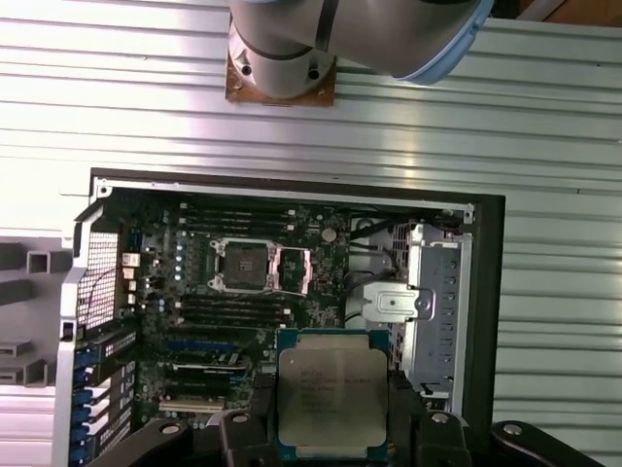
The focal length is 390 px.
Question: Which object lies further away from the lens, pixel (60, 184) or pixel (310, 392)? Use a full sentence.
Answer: Of pixel (60, 184) and pixel (310, 392), the one sitting further away is pixel (60, 184).

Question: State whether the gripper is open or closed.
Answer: The gripper is closed around the item it is holding.

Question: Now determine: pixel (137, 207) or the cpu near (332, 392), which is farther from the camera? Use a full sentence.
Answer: Comparing the cpu near (332, 392) and pixel (137, 207), the more distant object is pixel (137, 207).

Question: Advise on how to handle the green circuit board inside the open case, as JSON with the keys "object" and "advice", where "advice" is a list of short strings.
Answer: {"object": "green circuit board", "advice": ["Disconnect the power before touching it", "Guard against static discharge", "Avoid pressing on its small components"]}

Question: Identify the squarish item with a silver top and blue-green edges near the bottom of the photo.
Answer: It is a computer processor chip.

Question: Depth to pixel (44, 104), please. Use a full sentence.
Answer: Pixel (44, 104) is at a depth of 55.6 centimeters.

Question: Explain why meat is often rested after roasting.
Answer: Resting lets the juices settle so less is lost when the meat is carved.

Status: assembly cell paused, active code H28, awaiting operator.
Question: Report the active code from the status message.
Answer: H28

